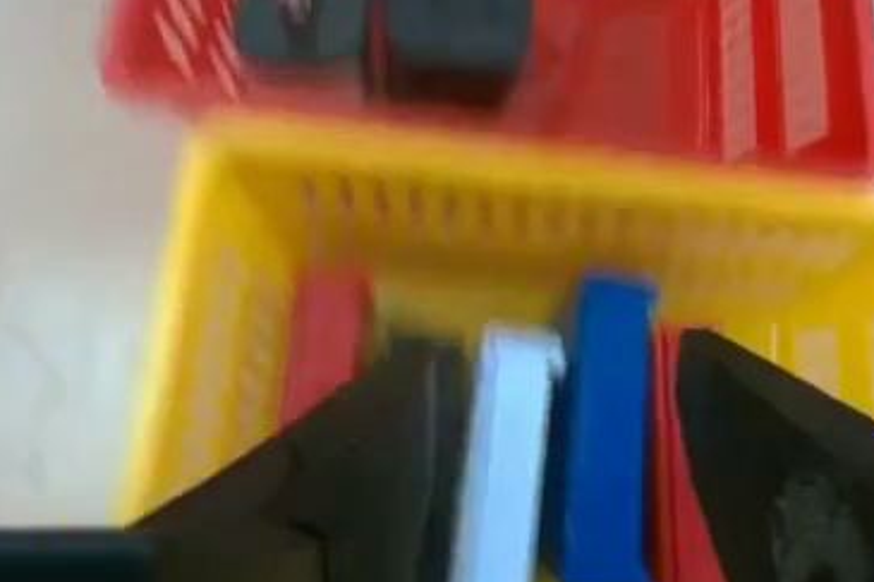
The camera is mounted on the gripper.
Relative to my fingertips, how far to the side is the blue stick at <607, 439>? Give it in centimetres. About 1.1 centimetres to the right, I think.
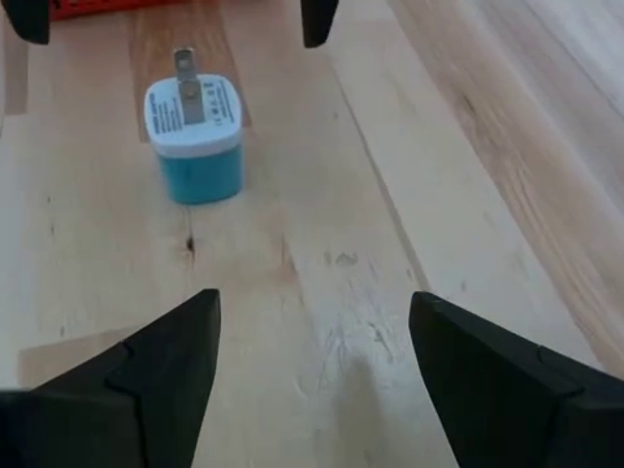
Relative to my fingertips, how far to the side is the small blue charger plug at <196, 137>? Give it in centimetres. About 3.5 centimetres to the left, I think.
